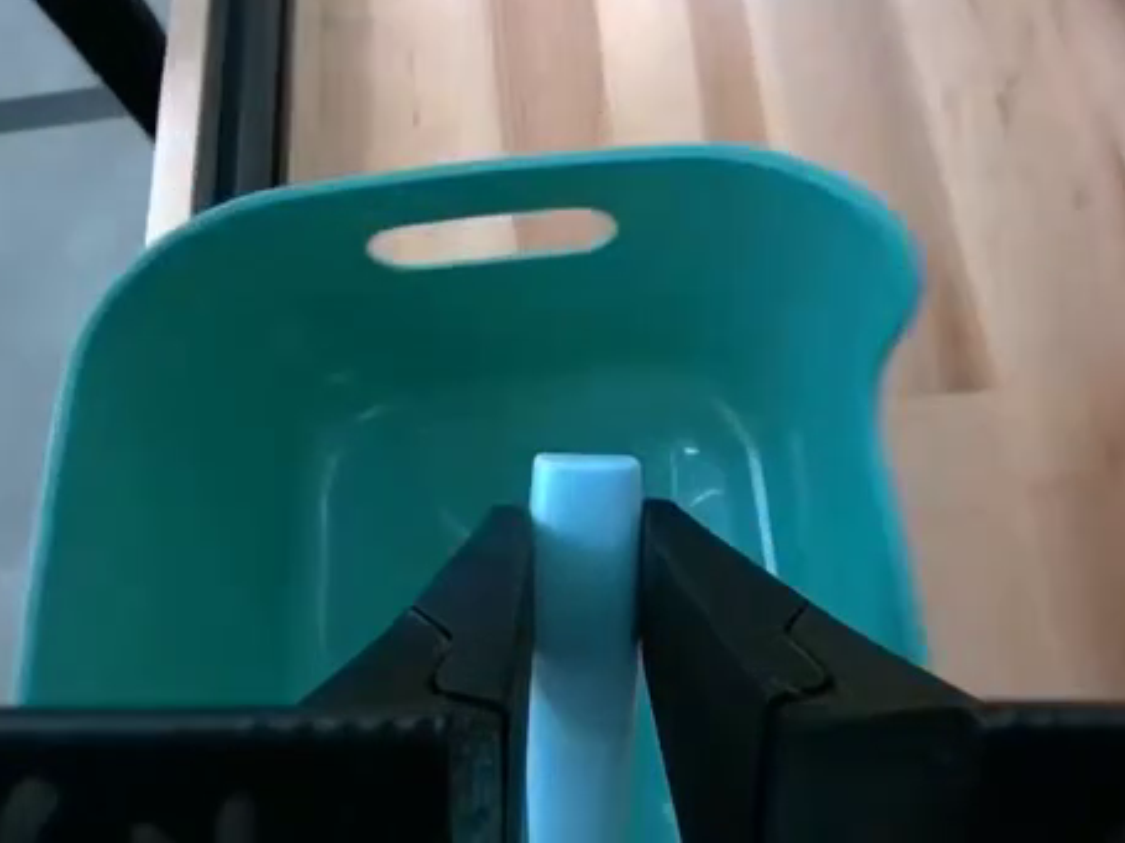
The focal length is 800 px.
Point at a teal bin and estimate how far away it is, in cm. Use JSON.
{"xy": [322, 396], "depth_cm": 19.5}
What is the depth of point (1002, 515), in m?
0.184
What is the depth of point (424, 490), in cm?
19.7
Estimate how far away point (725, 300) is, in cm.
16.7
